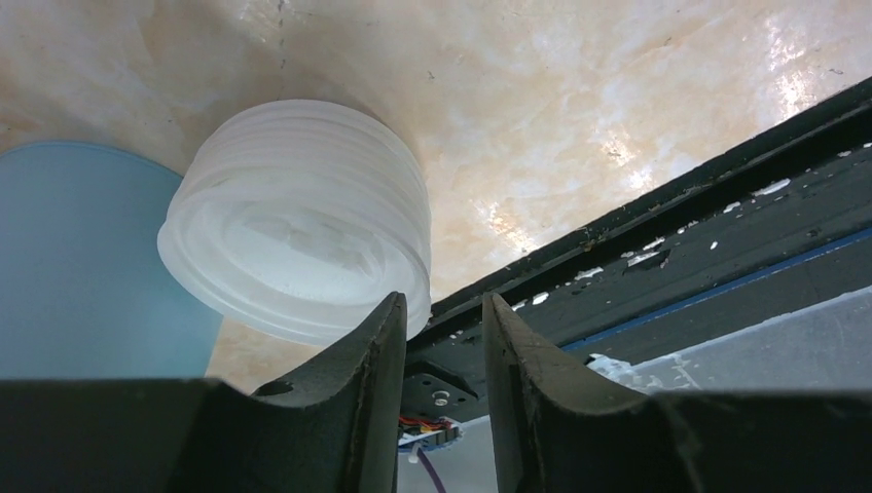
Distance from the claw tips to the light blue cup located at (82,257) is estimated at 12.6 cm.
